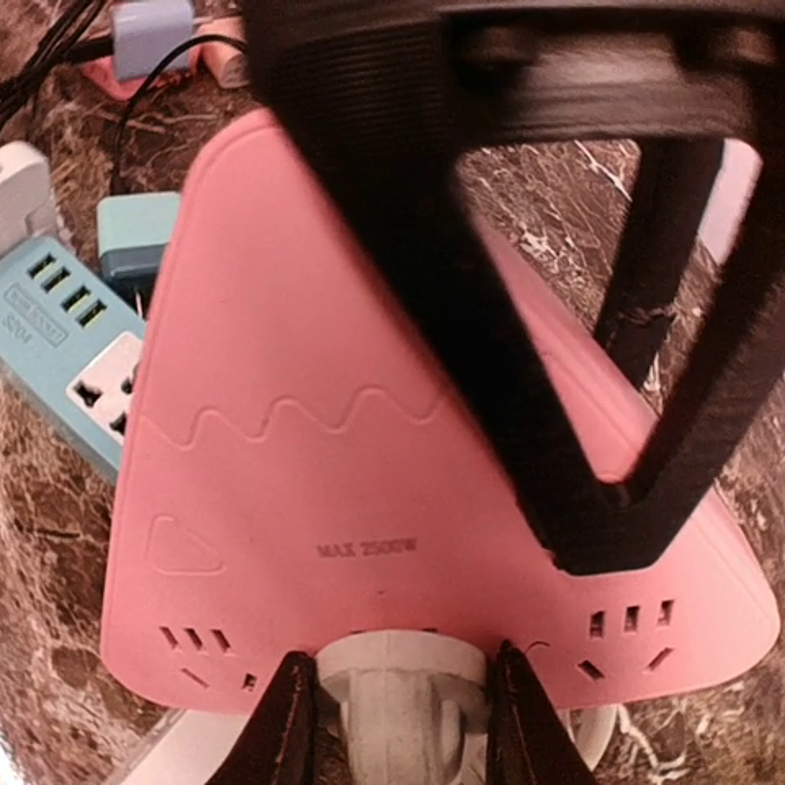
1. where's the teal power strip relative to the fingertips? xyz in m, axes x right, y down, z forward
(-0.130, -0.079, 0.080)
